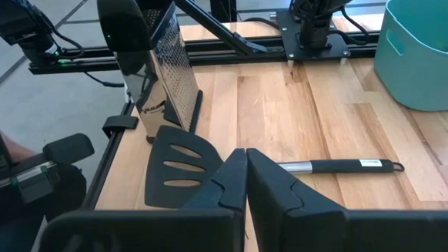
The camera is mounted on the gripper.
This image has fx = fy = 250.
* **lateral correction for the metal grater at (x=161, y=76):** Left.
